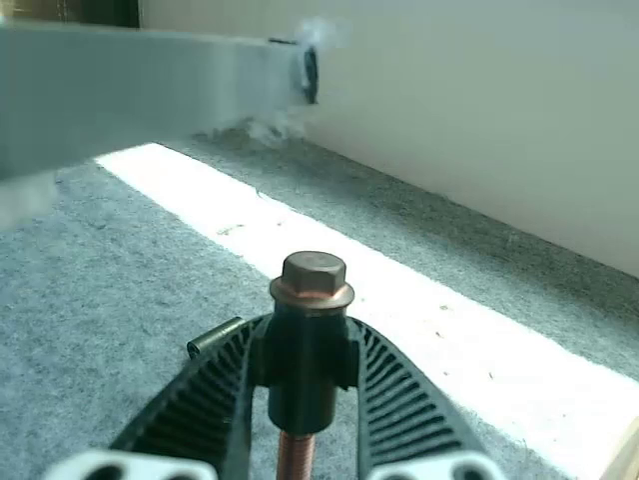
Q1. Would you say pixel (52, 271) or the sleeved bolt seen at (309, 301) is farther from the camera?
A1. Pixel (52, 271).

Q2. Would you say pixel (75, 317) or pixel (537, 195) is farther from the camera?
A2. Pixel (537, 195).

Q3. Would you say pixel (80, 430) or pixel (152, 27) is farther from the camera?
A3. Pixel (152, 27).

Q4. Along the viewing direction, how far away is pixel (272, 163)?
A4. 502 millimetres.

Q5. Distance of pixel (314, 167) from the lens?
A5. 510 millimetres.

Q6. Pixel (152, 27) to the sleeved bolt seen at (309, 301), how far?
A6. 694 millimetres.

